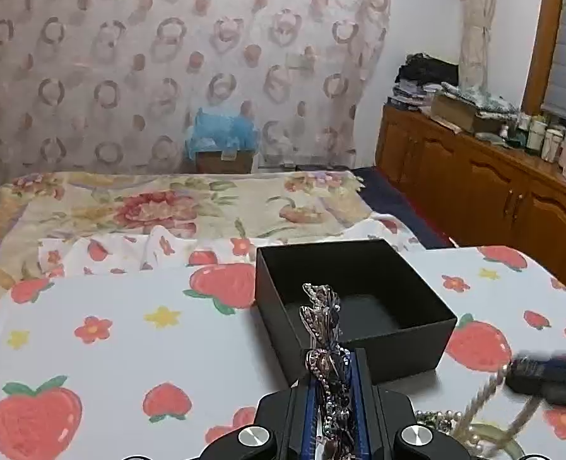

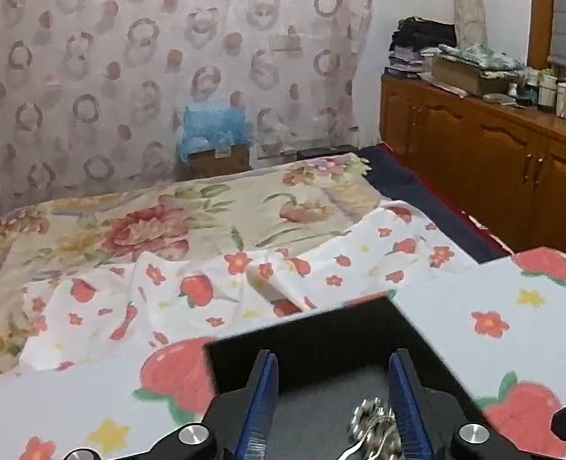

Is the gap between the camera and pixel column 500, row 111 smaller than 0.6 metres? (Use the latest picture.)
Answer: no
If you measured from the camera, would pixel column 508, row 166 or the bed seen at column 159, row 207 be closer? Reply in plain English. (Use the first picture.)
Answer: The bed seen at column 159, row 207 is closest.
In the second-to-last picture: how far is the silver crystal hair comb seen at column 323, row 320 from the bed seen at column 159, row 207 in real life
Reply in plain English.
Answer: About 1.14 metres apart.
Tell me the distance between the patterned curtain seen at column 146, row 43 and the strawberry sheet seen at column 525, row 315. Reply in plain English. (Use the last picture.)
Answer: Straight line: 1.93 metres.
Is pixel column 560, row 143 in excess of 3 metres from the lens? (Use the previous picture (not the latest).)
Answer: no
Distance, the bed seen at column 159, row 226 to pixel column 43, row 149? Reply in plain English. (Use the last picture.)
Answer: About 1.16 metres.
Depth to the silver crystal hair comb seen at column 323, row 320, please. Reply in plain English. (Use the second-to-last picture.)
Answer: 0.12 metres, roughly.
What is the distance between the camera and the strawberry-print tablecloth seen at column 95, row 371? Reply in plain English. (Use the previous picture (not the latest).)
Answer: Estimated at 0.27 metres.
